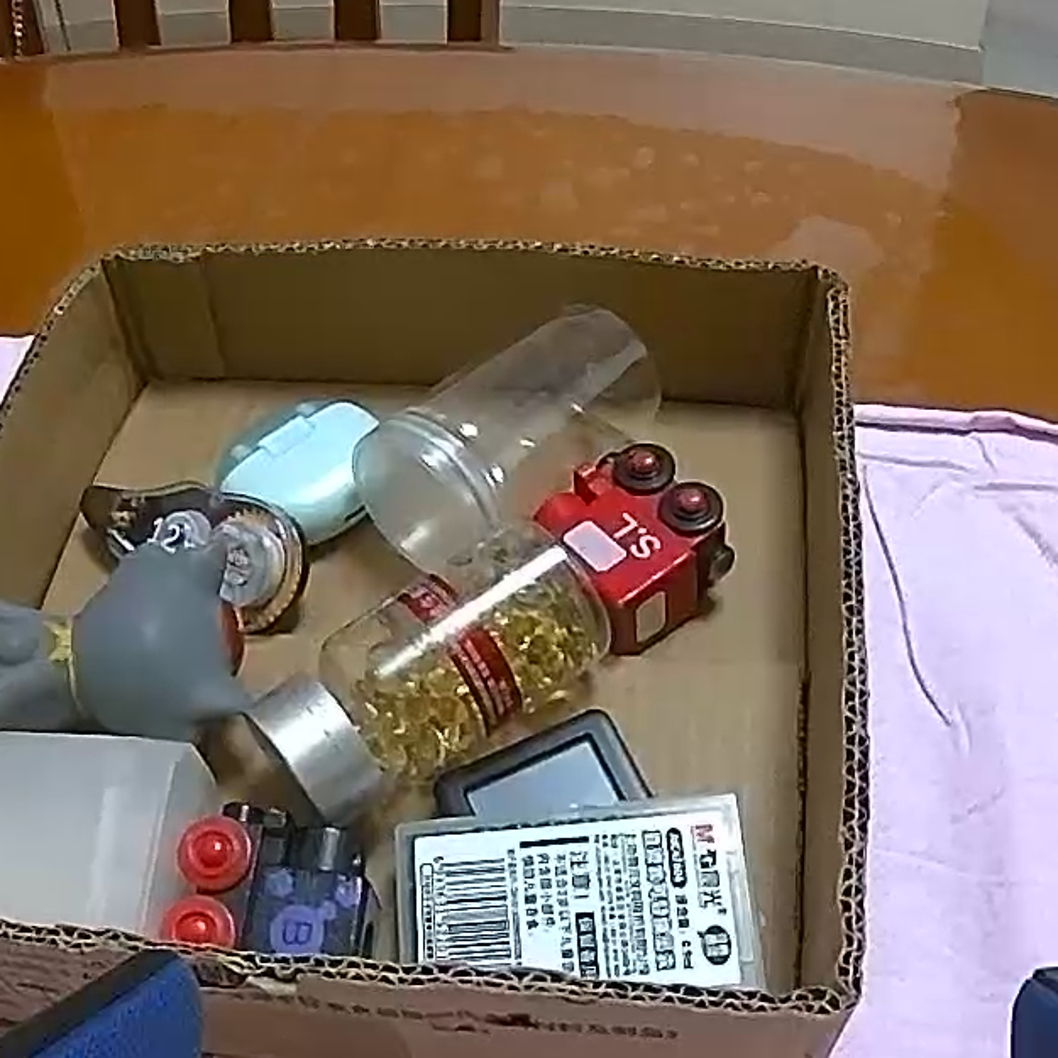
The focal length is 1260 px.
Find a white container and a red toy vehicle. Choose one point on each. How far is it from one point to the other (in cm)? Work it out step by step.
White container: pixel (27, 828), depth: about 28.4 cm
Red toy vehicle: pixel (649, 537), depth: about 35.4 cm
Gap across the image: about 17.2 cm
Depth gap = 35.4 - 28.4 = 7.0 cm
Distance = sqrt(gap across the image^2 + depth gap^2) = sqrt(17.2^2 + 7.0^2) = 18.6 cm
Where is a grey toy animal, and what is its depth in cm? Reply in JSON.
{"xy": [149, 652], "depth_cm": 31.5}
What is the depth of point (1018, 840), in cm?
35.0
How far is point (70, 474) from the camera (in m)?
0.389
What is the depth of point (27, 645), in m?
0.303
